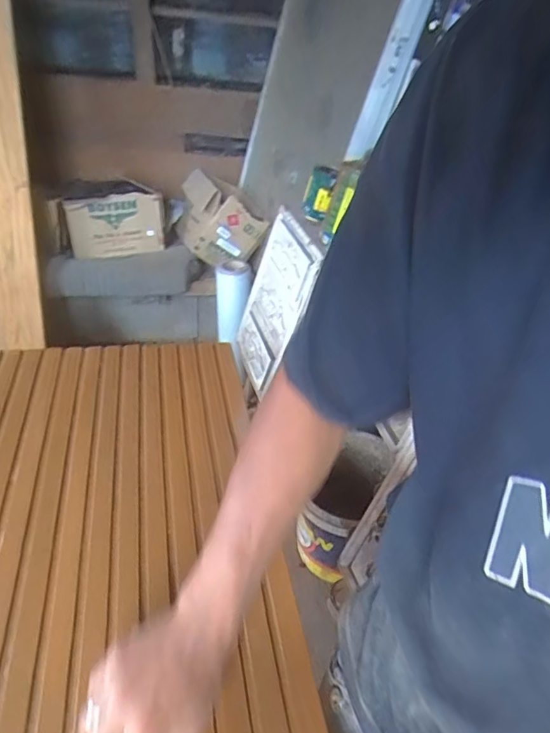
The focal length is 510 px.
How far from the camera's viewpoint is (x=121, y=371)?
765 mm

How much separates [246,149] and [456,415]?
1904mm

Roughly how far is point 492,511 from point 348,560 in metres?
0.908

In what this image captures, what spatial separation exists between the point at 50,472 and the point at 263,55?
5.490 ft

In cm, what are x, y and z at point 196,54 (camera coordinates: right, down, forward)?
(-21.7, -86.5, 141.6)

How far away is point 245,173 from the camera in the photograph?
2.003 meters

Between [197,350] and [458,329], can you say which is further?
[197,350]

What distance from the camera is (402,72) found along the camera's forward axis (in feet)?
4.237

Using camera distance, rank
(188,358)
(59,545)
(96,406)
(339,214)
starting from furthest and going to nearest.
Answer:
(339,214), (188,358), (96,406), (59,545)

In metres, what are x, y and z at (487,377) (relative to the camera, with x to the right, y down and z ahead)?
(0.101, 0.005, 0.243)

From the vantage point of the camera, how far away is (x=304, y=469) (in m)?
0.436

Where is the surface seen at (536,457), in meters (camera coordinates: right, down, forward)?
(0.120, 0.042, 0.235)

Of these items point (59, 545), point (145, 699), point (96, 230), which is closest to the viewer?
point (145, 699)

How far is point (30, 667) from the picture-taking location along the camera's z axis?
463 millimetres

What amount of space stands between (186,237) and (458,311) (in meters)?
1.586

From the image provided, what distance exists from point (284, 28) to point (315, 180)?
87.6 cm

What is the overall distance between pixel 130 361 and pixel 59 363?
10.1 centimetres

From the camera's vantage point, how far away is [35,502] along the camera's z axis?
59.9 centimetres

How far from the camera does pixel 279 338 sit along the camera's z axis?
1380 millimetres

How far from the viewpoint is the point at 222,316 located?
160.9 cm

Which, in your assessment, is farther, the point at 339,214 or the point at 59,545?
the point at 339,214

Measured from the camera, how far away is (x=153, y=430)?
710 mm

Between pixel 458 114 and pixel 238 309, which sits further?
pixel 238 309
